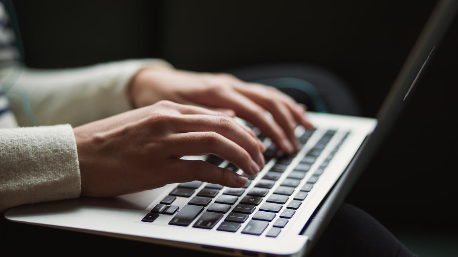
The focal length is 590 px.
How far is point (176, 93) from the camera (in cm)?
69.4
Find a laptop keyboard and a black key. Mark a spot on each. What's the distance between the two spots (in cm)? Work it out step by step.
Laptop keyboard: pixel (253, 195), depth ≈ 52.6 cm
Black key: pixel (186, 215), depth ≈ 49.3 cm
Gap across the image ≈ 5.9 cm
Depth gap = 52.6 - 49.3 = 3.3 cm
Total distance = sqrt(gap across the image^2 + depth gap^2) = sqrt(5.9^2 + 3.3^2) = 6.8 cm
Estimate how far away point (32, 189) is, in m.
0.51
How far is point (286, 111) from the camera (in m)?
0.68
